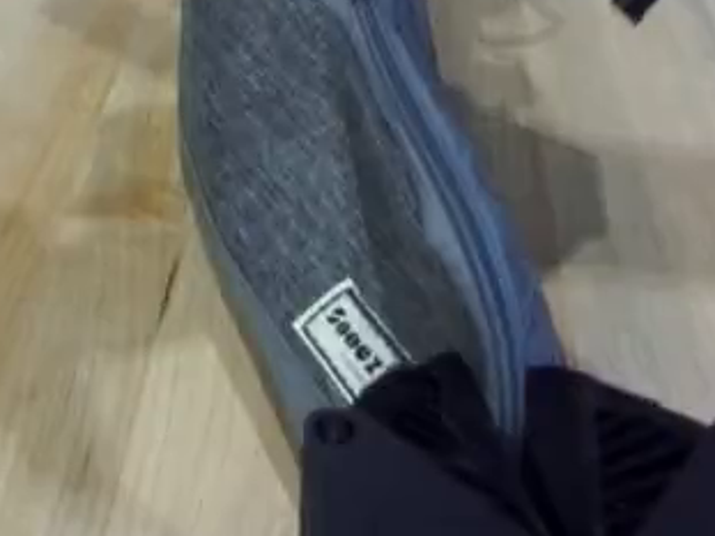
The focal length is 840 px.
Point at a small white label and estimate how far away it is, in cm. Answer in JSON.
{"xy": [355, 337], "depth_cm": 22.3}
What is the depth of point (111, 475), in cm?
24.3
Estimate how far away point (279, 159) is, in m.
0.24
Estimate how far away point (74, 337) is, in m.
0.28
